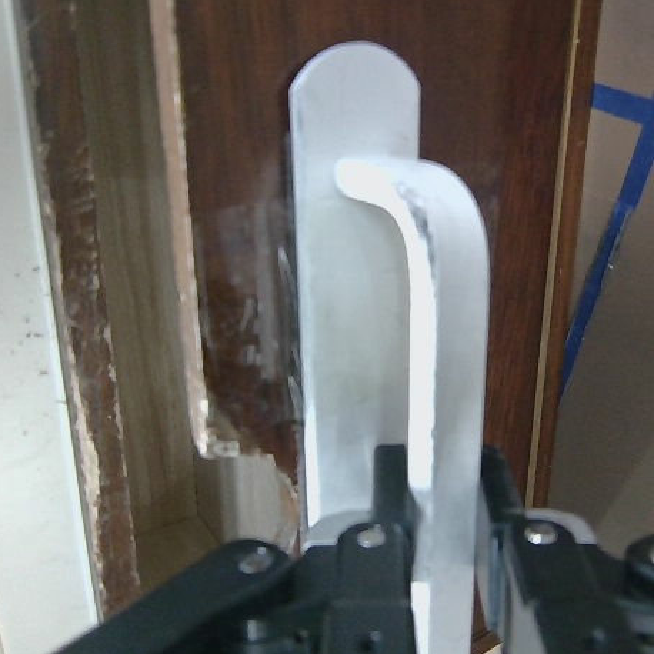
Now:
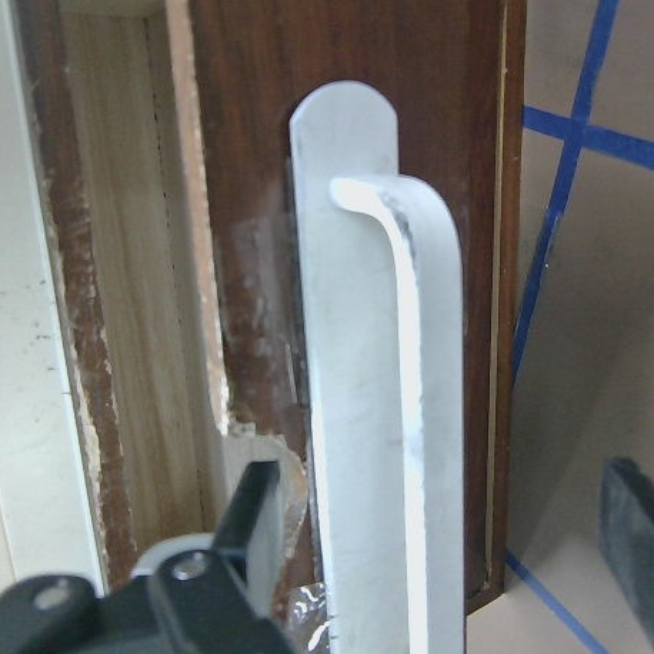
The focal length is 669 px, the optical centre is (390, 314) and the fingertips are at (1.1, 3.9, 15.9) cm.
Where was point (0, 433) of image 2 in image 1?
out of view
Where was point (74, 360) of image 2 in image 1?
[72, 364]
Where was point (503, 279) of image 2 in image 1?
[558, 279]
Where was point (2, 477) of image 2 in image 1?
out of view
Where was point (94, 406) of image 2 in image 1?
[94, 418]
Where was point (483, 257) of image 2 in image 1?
[538, 254]
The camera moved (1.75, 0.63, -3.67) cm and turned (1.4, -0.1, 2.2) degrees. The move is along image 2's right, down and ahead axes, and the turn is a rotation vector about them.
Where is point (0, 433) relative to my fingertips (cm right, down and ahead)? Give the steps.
Match in image 1: out of view, so can't triangulate
Depth: about 21.6 cm
Right of the camera = (x - centre x) * depth / focal length = (0 - 390) * 21.6 / 669 = -12.6 cm
Down from the camera = (y - centre y) * depth / focal length = (433 - 314) * 21.6 / 669 = 3.8 cm
Offset = (right, down, depth) - fingertips = (-12.6, 3.8, 21.6) - (1.1, 3.9, 15.9) = (-13.7, -0.1, 5.7) cm
Would closing now pinch that exact spot? no
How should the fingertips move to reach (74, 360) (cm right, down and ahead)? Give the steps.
Match in image 1: (72, 364)
Lens distortion: small
With the camera's turn undone = (72, 364) rotated by (-1.4, 0.1, -2.2) degrees = (75, 393)
Shift in y = 393 - 360 = 33 px
Pixels from centre = 393 - 314 = 79 px
Depth = (focal length * move down - pixels from centre * move ahead) / shift = (669 * 0.63 - 79 * (-3.67)) / 33 = (421.47 - (-289.93)) / 33 = 711.4 / 33 = 21.6 cm
Right of the camera = (x - centre x) * depth / focal length = (74 - 390) * 21.6 / 669 = -10.2 cm
Down from the camera = (y - centre y) * depth / focal length = (360 - 314) * 21.6 / 669 = 1.5 cm
Offset = (right, down, depth) - fingertips = (-10.2, 1.5, 21.6) - (1.1, 3.9, 15.9) = (-11.3, -2.4, 5.7) cm
Would closing now pinch that exact spot? no
